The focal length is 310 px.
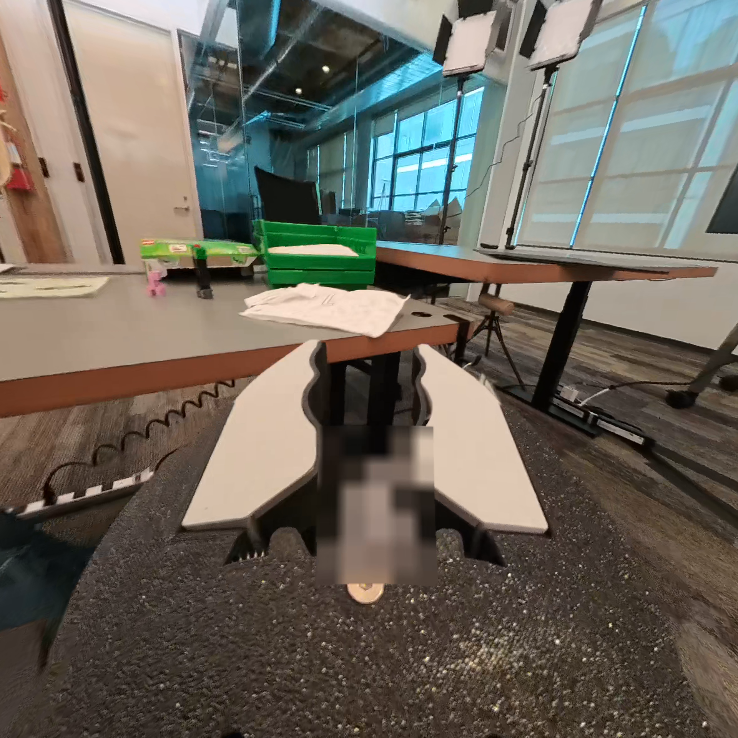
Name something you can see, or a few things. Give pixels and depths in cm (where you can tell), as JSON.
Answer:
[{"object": "coiled black cord", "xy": [148, 430]}, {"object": "carpet", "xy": [599, 459], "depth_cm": 128.9}]

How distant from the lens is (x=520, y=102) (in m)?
3.49

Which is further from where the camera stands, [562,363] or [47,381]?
[562,363]

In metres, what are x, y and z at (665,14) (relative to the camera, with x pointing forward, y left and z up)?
(2.652, -2.536, 3.037)

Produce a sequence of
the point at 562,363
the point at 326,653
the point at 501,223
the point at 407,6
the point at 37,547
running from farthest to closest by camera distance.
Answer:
the point at 501,223 → the point at 407,6 → the point at 562,363 → the point at 37,547 → the point at 326,653

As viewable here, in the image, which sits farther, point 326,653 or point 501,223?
point 501,223

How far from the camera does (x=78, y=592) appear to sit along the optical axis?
0.169 ft

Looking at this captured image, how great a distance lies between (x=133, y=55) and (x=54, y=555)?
445.8 centimetres

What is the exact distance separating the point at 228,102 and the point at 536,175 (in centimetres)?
365.1

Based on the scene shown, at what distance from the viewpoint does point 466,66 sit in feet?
5.04

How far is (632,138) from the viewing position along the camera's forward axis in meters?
2.96

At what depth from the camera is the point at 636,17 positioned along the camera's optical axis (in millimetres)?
2796

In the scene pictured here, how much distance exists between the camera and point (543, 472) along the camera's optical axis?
0.237 feet

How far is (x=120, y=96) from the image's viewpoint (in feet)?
9.63

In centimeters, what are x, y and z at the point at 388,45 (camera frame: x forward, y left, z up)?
(383.0, -23.5, 400.1)

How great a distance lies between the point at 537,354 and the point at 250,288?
94.36 inches

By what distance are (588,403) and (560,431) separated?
1.379 feet

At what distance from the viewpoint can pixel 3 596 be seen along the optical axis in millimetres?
233
